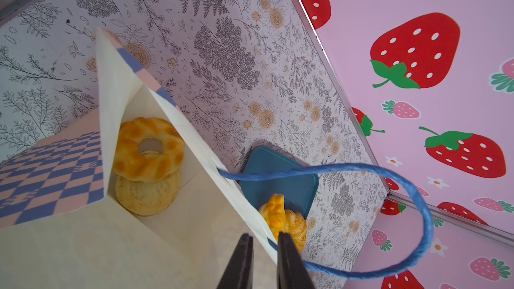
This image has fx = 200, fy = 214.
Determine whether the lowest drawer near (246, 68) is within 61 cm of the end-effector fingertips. lowest drawer not visible
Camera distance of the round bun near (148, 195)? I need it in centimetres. 29
